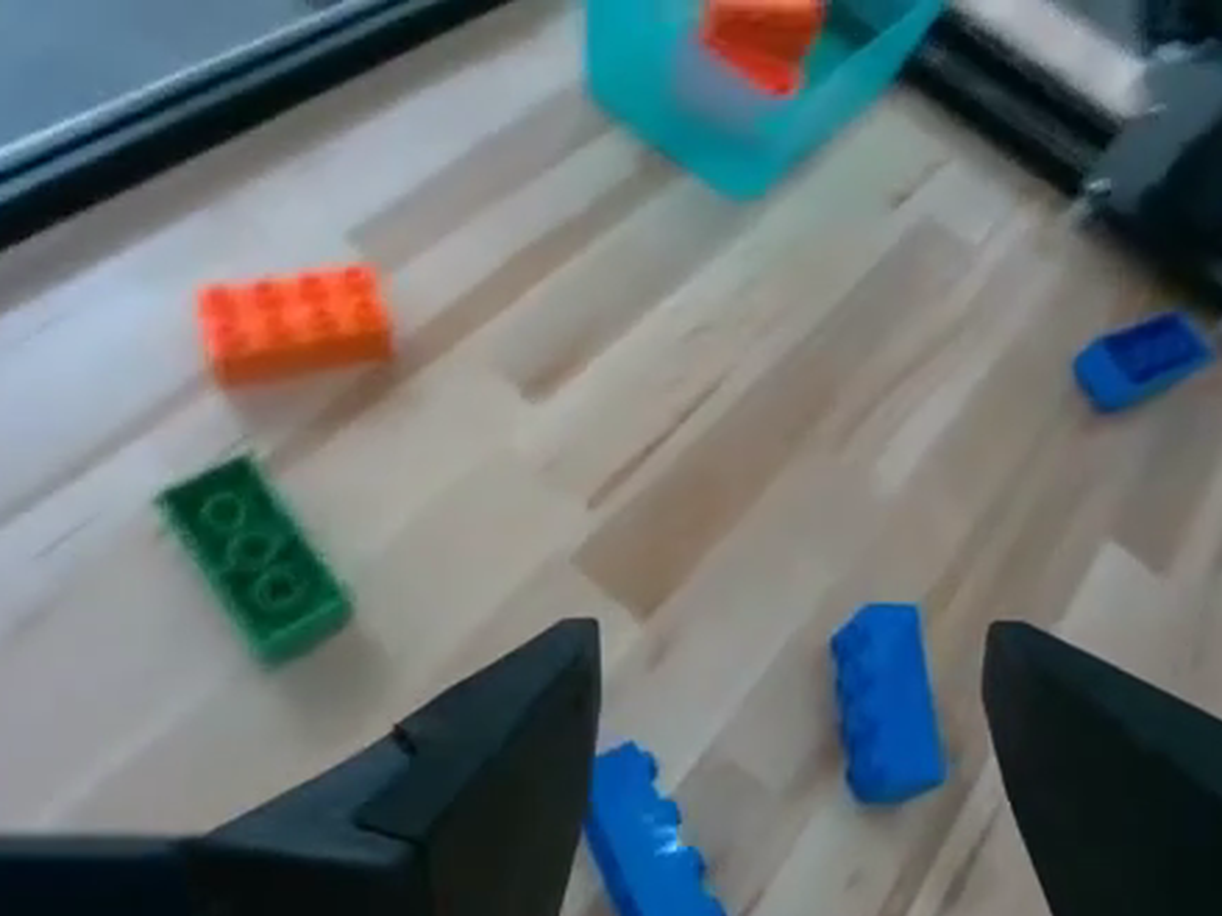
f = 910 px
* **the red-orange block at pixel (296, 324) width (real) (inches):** 1.5
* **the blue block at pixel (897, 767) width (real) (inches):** 1.4
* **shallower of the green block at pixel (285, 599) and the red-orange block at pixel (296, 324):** green block
